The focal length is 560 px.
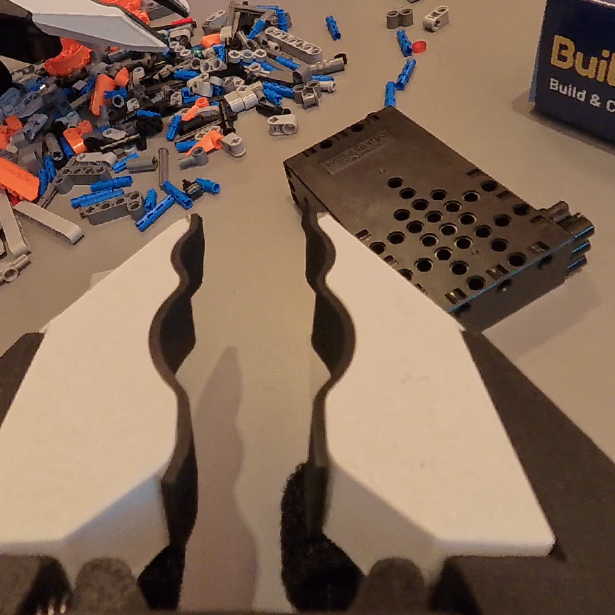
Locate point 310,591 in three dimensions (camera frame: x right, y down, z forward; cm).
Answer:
(0.0, 7.9, 16.4)

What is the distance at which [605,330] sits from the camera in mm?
196

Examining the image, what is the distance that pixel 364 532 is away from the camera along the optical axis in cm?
7.4

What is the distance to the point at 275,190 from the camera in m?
0.269

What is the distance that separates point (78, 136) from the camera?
0.321 m

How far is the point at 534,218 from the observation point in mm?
199

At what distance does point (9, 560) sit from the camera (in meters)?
0.060

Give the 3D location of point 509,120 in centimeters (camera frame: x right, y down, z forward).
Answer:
(9.2, -8.9, 26.7)

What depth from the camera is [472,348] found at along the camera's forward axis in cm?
9.4

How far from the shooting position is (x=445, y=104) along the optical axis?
0.284 meters

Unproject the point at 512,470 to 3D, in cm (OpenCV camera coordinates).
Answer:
(2.5, 2.0, 7.5)

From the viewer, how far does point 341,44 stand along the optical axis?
0.338m
